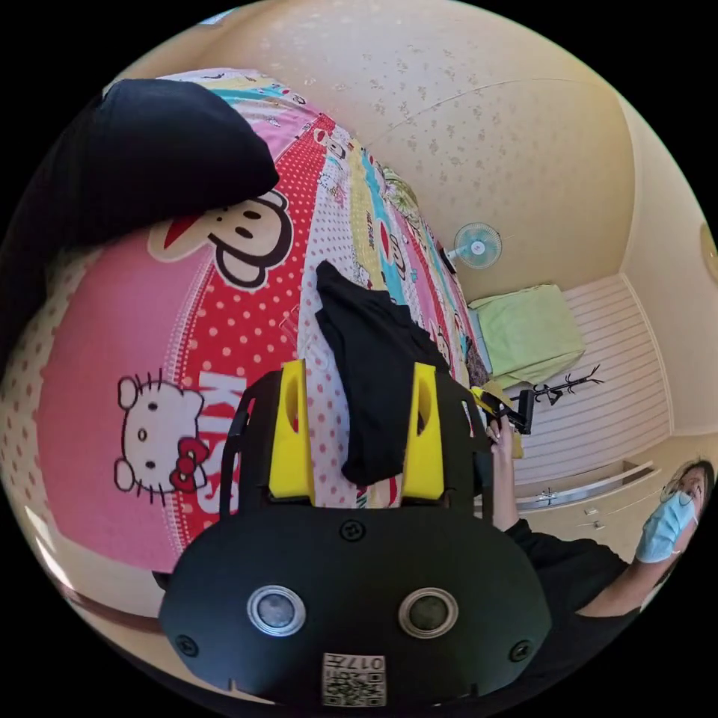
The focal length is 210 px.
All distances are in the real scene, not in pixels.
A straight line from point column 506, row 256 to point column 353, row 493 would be 2354 millimetres long.
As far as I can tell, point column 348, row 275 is 341 millimetres from the camera.
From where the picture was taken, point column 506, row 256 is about 1621 millimetres away.
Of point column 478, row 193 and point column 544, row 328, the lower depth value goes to point column 478, row 193.
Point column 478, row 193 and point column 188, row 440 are 1916 millimetres apart.
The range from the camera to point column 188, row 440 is 112 millimetres.
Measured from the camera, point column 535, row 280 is 1839 millimetres away.
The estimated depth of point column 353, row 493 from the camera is 222 millimetres.
